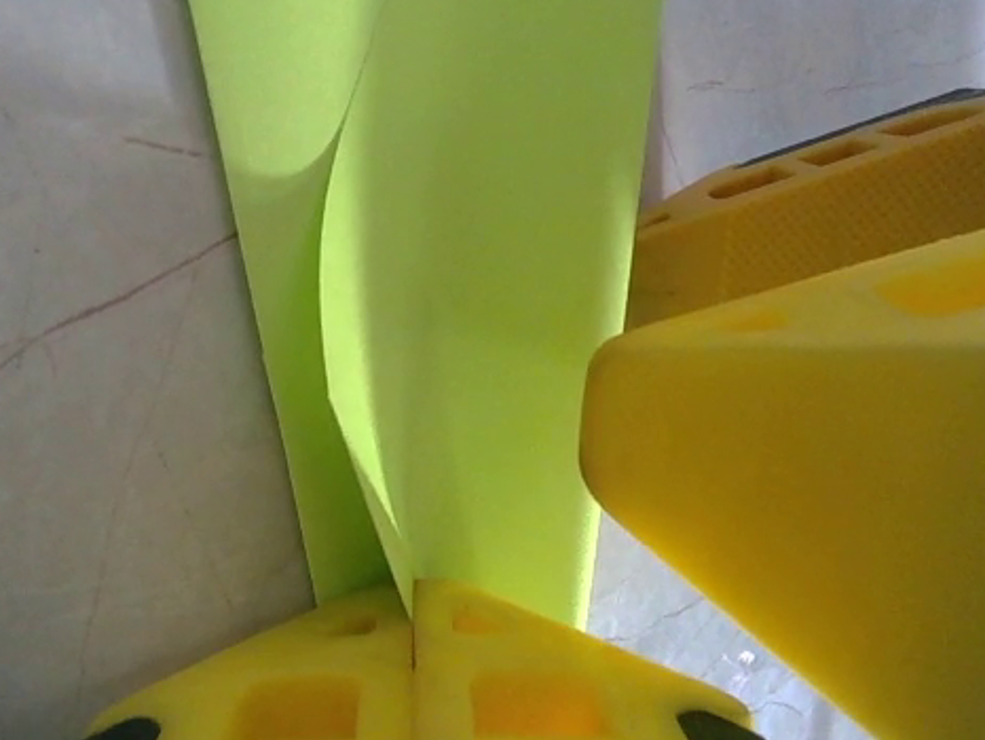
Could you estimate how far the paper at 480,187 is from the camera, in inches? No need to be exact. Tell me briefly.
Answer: Maybe 3in.
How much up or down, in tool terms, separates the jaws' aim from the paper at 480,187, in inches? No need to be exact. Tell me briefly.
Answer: The paper at 480,187 is 2in up.
